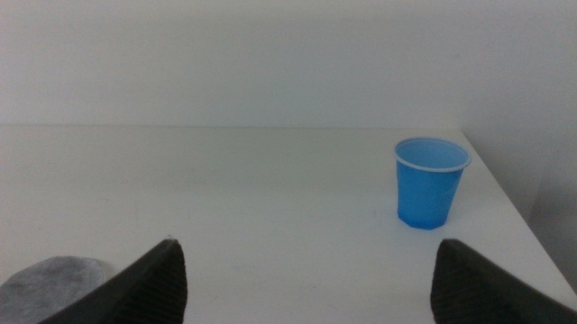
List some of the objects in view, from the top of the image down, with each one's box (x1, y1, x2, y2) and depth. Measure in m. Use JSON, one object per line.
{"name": "blue plastic cup", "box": [394, 138, 471, 230], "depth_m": 0.361}
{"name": "gray cloth", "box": [0, 256, 105, 324], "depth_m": 0.339}

